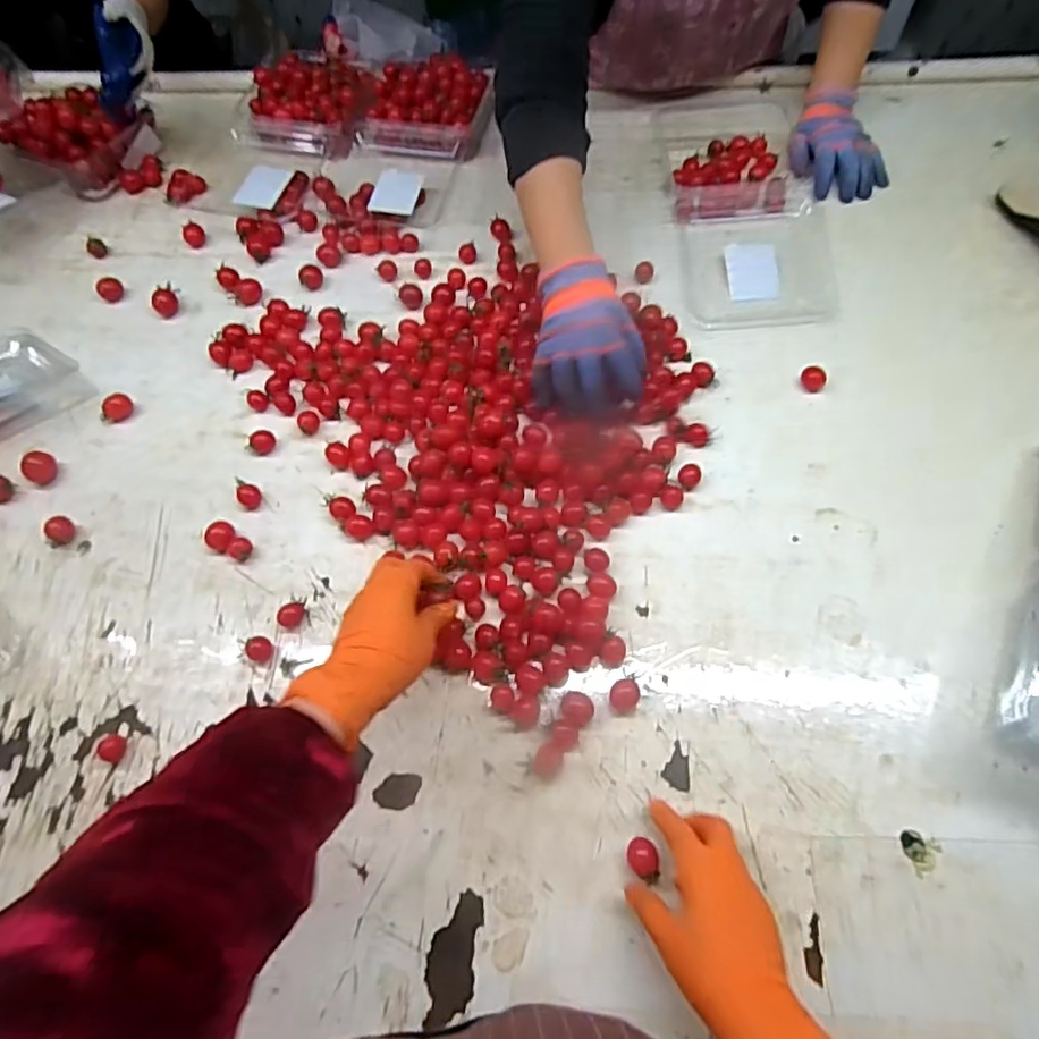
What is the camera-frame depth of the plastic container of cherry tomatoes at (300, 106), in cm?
93.2
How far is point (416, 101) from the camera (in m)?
0.888
